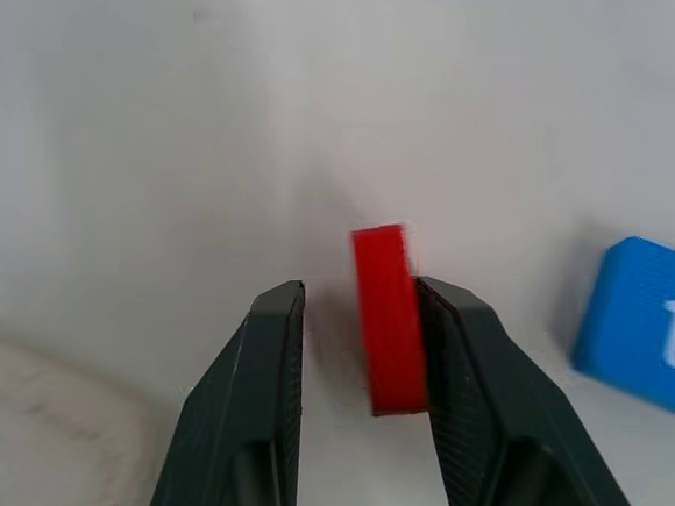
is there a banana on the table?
no, there isn't

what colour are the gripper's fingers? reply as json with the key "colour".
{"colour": "black"}

So how far away from us is the surface at (x=272, y=303) in this picture? Answer in cm.
8.0 centimeters.

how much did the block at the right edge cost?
i can't tell what it cost from a photo.

Need depth of the spot at (x=389, y=316) from the camera. Answer in cm.
8.5 centimeters.

The surface at (x=652, y=329) closer than 20 centimeters to the lens? Reply YES or NO.
YES.

